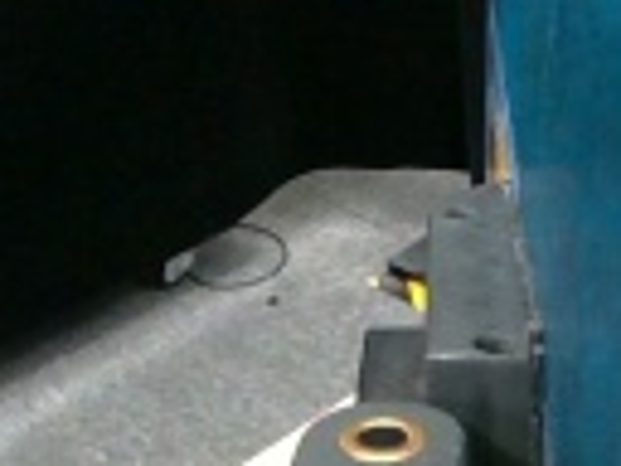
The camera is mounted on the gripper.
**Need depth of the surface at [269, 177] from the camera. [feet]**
Around 5.9 feet.

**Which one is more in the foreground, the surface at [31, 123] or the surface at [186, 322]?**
I'd say the surface at [31, 123].

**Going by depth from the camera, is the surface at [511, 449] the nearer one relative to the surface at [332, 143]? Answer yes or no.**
Yes

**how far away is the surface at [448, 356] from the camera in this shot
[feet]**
About 0.3 feet from the camera.

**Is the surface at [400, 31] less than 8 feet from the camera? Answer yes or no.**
Yes

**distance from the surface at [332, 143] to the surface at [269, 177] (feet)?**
Straight line: 0.4 feet.

